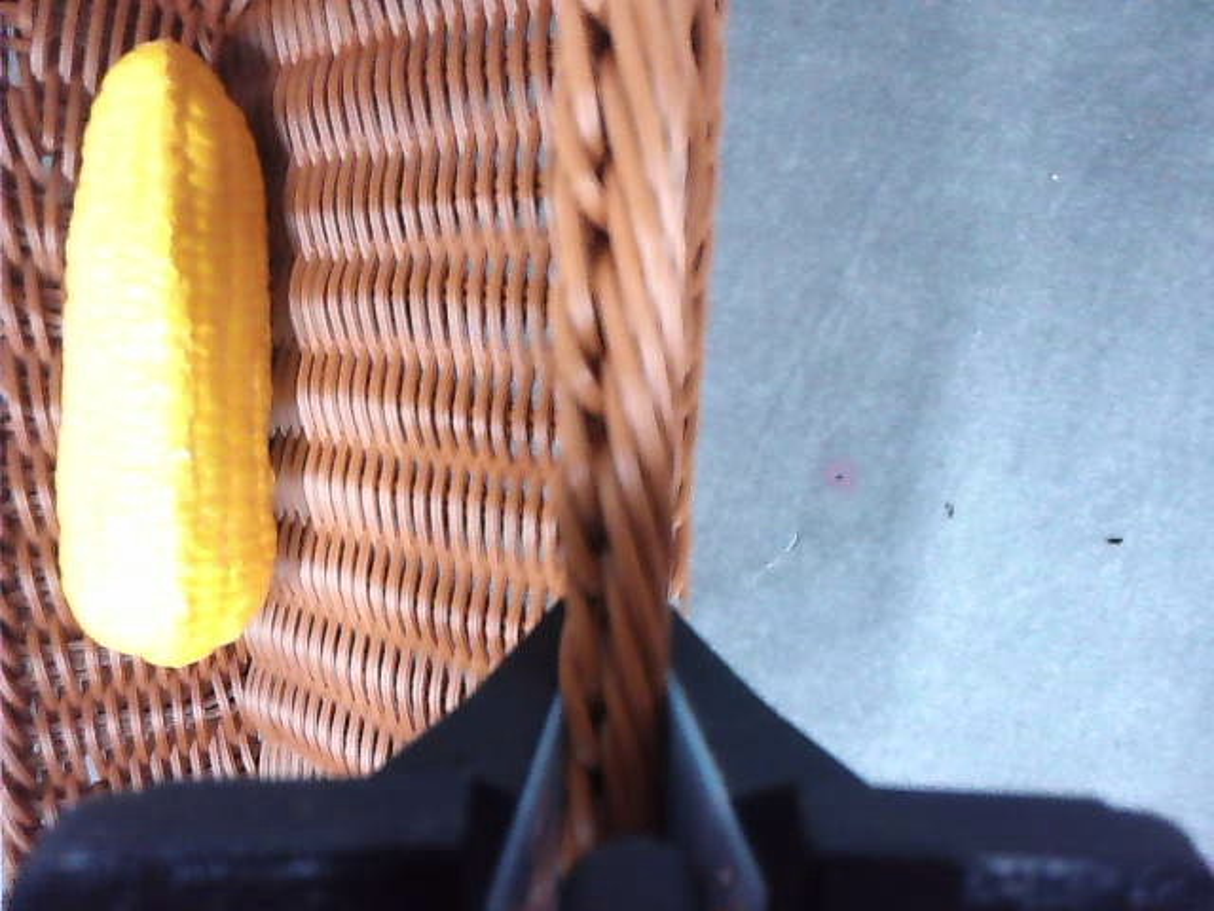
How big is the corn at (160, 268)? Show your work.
Physical size ≈ 14.5 cm
Edge pixels: (155, 42), (169, 665)
Size in pixels = √((169 - 155)² + (665 - 42)²) = 623 px
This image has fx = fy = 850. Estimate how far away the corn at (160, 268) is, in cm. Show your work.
Depth = focal length · physical size / size in pixels = 850 · 14.5 / 623 = 19.8 cm
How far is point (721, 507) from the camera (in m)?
0.295
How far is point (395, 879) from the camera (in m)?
0.054
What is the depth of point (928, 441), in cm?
28.6
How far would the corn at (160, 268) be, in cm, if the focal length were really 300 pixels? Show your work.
Depth = focal length · physical size / size in pixels = 300 · 14.5 / 623 = 7.0 cm
